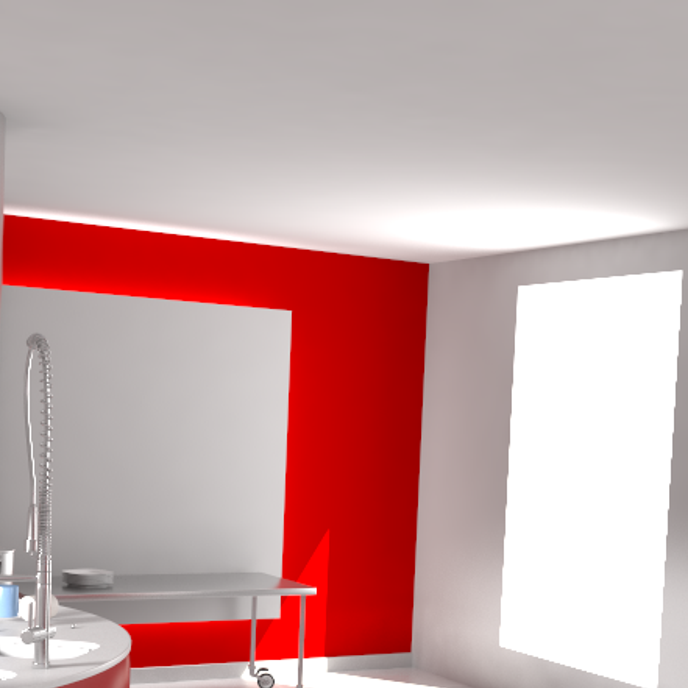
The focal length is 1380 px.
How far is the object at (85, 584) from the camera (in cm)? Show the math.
Edges: (63, 581), (111, 585)
Real size ≈ 24.4 cm
Size in pixels = √((111 - 63)² + (585 - 581)²) = 48 px
Depth = focal length · real size / size in pixels = 1380 · 24.4 / 48 = 701.5 cm
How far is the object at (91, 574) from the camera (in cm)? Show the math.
Edges: (63, 573), (113, 575)
Real size ≈ 26.0 cm
Size in pixels = √((113 - 63)² + (575 - 573)²) = 50 px
Depth = focal length · real size / size in pixels = 1380 · 26.0 / 50 = 717.6 cm
